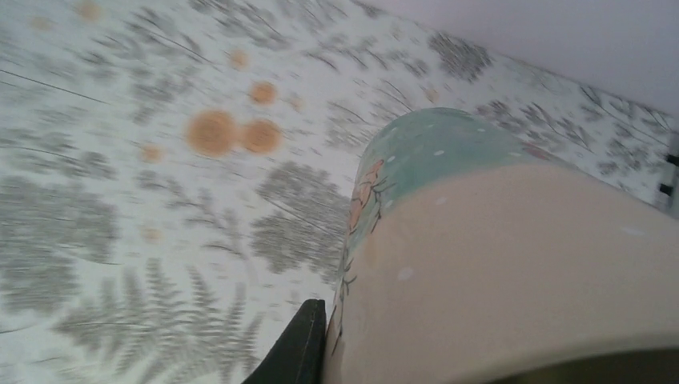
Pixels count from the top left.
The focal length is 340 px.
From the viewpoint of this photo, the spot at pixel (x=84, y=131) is 28.2 cm away.
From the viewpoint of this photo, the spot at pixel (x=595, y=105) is 30.2 cm away.
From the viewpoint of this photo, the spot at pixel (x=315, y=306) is 8.3 cm away.
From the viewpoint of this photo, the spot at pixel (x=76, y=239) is 27.1 cm away.
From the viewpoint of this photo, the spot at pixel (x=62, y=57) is 29.0 cm away.
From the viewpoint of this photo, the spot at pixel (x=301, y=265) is 27.5 cm away.
